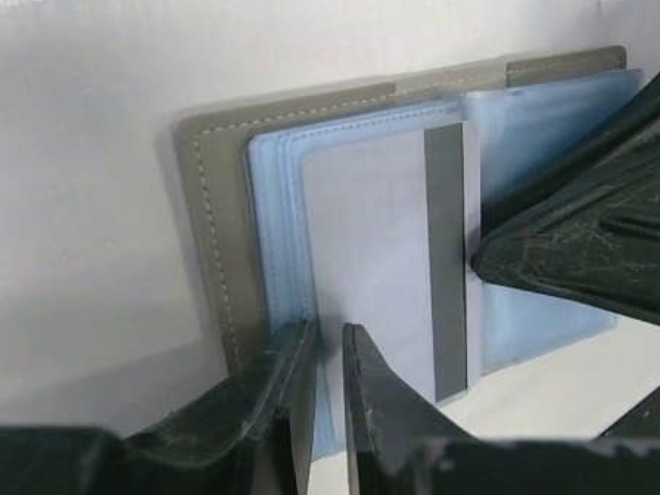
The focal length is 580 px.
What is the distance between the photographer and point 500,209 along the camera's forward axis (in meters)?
0.173

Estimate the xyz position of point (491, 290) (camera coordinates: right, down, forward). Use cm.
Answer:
(5.2, 1.4, 18.4)

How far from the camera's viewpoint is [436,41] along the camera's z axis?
0.534 ft

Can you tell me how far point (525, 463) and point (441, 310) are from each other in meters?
0.146

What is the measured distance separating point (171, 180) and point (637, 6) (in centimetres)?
17.7

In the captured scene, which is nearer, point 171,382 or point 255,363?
point 255,363

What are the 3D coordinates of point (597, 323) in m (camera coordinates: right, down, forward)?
(0.104, 0.030, 0.218)

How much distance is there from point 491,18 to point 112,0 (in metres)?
0.107

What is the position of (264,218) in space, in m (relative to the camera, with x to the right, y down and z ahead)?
(-0.016, -0.007, 0.144)

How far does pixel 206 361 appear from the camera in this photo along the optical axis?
0.496 ft

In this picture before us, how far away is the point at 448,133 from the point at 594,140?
0.147 ft

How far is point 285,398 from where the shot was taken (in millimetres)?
97

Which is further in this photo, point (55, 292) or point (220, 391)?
point (55, 292)

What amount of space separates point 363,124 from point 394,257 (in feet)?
0.125

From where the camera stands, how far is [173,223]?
0.138m

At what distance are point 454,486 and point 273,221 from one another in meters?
0.118

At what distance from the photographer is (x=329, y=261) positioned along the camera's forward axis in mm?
153

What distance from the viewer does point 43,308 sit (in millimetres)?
128

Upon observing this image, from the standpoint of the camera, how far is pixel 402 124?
152 millimetres

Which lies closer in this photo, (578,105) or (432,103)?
(432,103)

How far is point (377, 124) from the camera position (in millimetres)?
150

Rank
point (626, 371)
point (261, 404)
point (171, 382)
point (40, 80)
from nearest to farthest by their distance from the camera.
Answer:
point (261, 404) → point (40, 80) → point (171, 382) → point (626, 371)

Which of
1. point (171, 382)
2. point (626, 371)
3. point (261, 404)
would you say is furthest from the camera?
point (626, 371)
